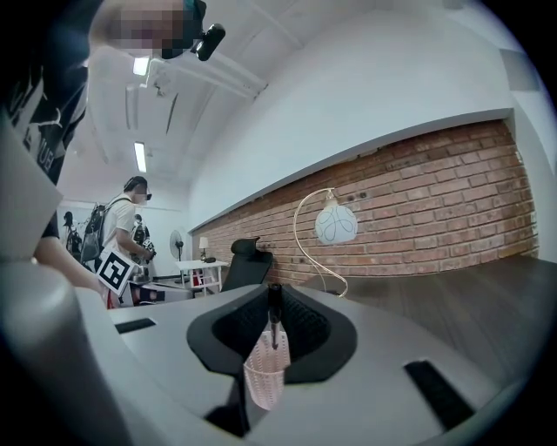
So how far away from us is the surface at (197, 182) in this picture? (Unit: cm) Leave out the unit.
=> 303
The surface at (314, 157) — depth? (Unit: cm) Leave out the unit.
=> 73
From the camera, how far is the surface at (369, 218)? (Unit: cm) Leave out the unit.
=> 62
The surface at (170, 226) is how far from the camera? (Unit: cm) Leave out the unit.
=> 344
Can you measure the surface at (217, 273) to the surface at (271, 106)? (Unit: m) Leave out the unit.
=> 2.17
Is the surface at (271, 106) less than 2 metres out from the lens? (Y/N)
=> Y
